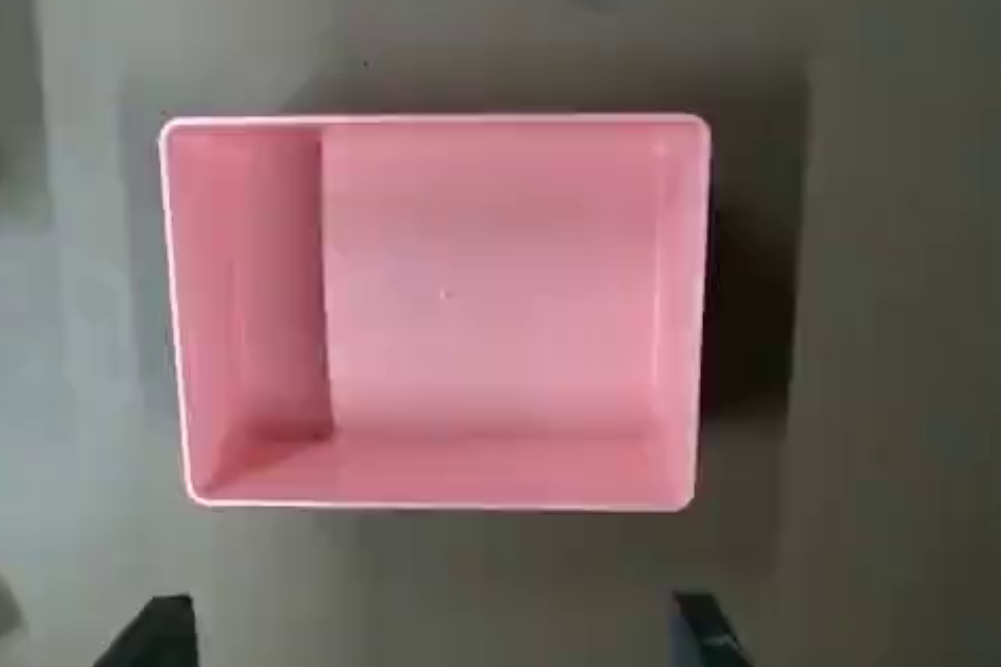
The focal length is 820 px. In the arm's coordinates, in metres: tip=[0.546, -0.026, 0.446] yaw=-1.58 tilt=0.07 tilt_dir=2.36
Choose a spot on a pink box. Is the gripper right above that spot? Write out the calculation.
Pink box: pixel (437, 312)
Spot straight below the gripper: (505, 290)
Gap right in the image ≈ -0.049 m
Gap up in the image ≈ -0.015 m
Image right, in the arm's axes = (cos(yaw), sin(yaw)) = (cos(-1.58), sin(-1.58)) = (-0.009, -1.000)
Image up, in the arm's axes = (-sin(yaw), cos(yaw)) = (1.000, -0.009)
Move = gap right × image right + gap up × image up = -0.049 × (-0.009, -1.000) + (-0.015) × (1.000, -0.009) = (-0.015, 0.049) m
Target = tip + move = (0.546, -0.026) + (-0.015, 0.049) = (0.531, 0.023) m
Distance to move = √((-0.015)² + 0.049²) = 0.051 m
Lined up (within 0.02 m)? 0.051 ≥ 0.02, so no
